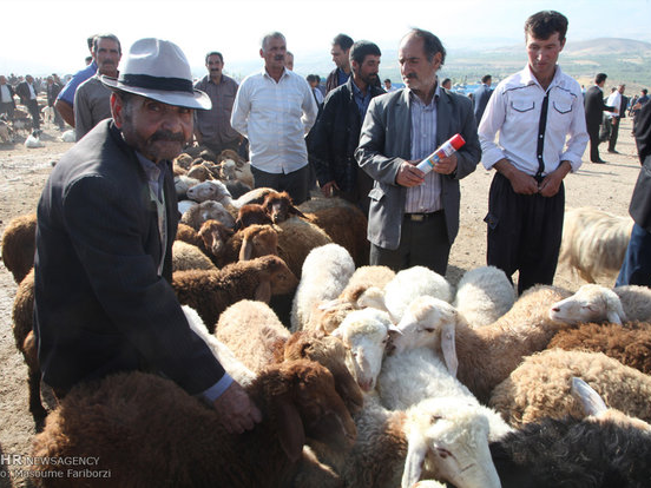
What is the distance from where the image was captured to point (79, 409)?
2.01 m

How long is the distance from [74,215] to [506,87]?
3.80 m

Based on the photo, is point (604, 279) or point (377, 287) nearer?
point (377, 287)

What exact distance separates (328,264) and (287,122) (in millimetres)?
2345

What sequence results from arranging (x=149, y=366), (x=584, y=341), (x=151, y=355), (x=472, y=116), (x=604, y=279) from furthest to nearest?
(x=604, y=279) > (x=472, y=116) > (x=584, y=341) > (x=149, y=366) > (x=151, y=355)

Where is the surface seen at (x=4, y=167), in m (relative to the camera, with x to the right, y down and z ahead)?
(-9.82, -2.33, 13.75)

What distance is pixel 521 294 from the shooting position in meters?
4.19

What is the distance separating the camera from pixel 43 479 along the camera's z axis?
1.91m

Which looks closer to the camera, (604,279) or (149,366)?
(149,366)

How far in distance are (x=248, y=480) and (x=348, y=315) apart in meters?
1.28

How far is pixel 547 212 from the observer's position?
4.10 metres

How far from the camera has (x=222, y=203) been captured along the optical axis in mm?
6882

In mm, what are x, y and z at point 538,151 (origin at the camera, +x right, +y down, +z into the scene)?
(1937, -842, 4008)

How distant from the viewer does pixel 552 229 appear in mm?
4122

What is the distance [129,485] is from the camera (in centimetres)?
188

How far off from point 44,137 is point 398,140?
2464cm

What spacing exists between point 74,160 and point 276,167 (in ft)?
14.5

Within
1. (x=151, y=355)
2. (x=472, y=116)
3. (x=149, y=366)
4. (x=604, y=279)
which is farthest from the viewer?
(x=604, y=279)

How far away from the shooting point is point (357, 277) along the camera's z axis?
439cm

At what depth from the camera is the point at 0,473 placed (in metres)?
2.79

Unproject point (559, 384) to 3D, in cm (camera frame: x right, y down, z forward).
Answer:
(136, 82, 256)

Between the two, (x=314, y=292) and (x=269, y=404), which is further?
(x=314, y=292)

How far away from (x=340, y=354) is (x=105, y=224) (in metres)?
1.44
